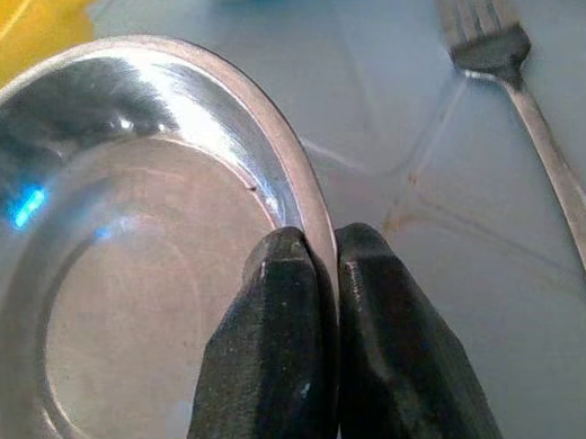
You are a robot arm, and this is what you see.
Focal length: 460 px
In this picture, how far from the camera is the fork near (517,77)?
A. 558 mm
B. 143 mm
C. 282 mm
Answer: B
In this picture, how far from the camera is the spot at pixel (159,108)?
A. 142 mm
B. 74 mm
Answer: A
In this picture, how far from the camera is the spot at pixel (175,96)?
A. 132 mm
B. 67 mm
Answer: A
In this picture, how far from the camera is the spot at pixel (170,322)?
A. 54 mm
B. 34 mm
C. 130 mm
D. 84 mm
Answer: C
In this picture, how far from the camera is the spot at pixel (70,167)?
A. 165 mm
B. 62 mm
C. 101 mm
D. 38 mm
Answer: A
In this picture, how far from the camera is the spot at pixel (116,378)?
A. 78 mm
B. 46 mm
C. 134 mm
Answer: C
